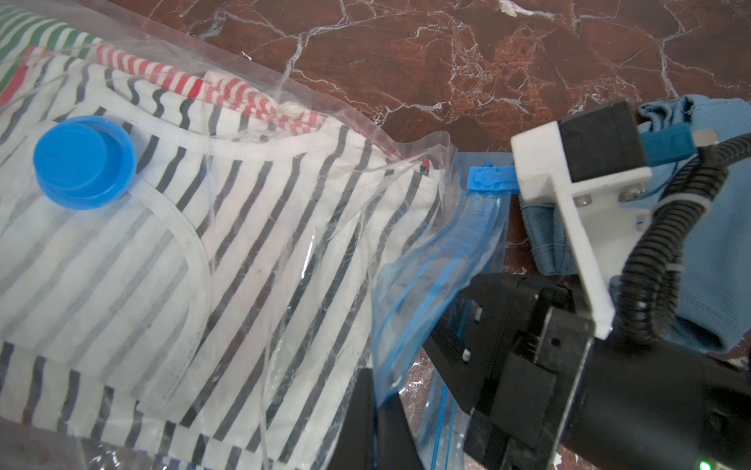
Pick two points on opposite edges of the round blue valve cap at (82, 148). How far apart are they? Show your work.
Physical size ≈ 5.5 cm
Edges: (74, 117), (97, 208)
Size in the image = √((97 - 74)² + (208 - 117)²) = 94 px
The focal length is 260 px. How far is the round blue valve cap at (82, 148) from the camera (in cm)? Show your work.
Depth = focal length · physical size / size in the image = 260 · 5.5 / 94 = 15.2 cm
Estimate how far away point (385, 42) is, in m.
0.26
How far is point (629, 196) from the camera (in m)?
0.11
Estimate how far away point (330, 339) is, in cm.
16.9
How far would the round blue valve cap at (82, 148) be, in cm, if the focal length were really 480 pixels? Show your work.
Depth = focal length · physical size / size in the image = 480 · 5.5 / 94 = 28.1 cm
